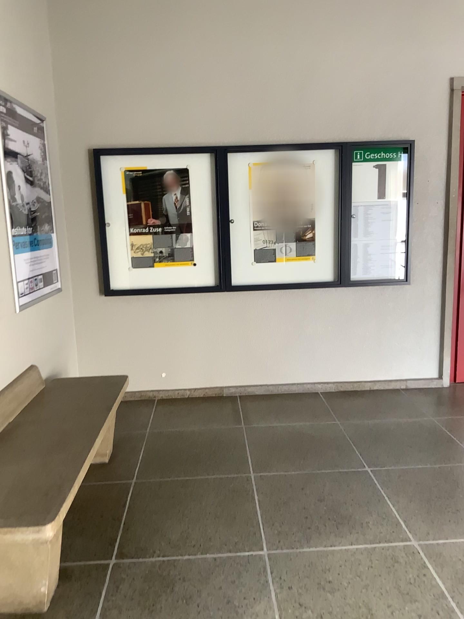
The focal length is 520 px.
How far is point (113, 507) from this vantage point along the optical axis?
265cm

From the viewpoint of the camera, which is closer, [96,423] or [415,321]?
[96,423]

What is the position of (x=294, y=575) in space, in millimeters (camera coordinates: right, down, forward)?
(256, 1109, 2139)

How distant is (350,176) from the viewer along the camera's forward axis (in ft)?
13.3

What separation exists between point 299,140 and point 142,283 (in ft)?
5.45

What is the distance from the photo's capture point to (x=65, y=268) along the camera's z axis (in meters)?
3.90

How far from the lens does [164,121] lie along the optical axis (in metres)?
3.93

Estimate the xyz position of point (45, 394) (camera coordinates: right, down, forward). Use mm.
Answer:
(-1119, 517, 3088)

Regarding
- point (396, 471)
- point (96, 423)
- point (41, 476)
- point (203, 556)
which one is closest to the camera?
point (41, 476)

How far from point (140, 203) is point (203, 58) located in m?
1.18

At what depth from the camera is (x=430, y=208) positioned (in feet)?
13.6

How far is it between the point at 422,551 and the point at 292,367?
2.18 m

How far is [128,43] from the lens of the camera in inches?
150

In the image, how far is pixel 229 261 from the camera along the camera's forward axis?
414cm

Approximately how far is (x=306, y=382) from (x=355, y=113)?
7.15ft

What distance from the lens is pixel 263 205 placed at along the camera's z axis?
4070 mm

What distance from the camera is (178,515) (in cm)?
259

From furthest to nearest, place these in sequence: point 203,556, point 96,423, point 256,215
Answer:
point 256,215 → point 96,423 → point 203,556

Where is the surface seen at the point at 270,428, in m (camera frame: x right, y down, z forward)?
(0.26, 0.84, 3.61)

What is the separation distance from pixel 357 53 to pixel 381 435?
2.82m

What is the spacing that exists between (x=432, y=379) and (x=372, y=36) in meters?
2.78

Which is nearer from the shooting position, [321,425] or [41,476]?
[41,476]

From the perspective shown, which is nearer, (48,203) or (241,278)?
(48,203)
